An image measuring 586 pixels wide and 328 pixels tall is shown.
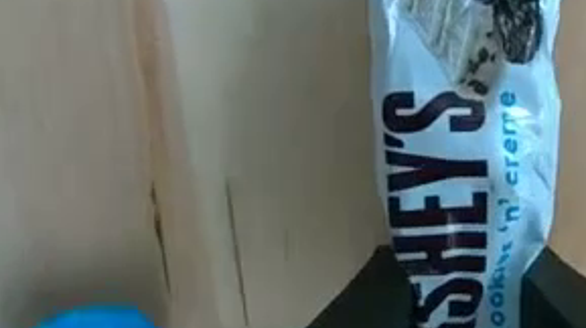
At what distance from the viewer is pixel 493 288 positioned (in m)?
0.087

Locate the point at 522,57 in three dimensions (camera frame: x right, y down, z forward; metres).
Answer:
(0.030, -0.014, 0.084)

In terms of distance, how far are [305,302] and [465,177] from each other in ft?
0.140

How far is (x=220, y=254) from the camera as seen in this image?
0.381 feet

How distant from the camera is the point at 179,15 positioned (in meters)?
0.110

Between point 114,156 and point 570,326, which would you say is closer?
point 570,326

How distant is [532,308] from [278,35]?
5.8cm

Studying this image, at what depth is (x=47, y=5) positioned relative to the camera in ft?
0.370

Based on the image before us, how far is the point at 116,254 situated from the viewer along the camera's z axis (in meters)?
0.119

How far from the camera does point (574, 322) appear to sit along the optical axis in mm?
72

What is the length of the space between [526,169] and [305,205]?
4.0cm

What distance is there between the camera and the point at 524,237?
0.087m

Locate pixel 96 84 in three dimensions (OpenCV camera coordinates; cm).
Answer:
(-3.1, -1.3, 11.4)

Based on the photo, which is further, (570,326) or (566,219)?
(566,219)

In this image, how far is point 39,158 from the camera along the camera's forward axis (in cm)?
11.8

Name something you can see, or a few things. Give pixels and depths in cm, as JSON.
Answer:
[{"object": "blue-and-white candy bar", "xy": [461, 173], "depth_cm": 8.5}]
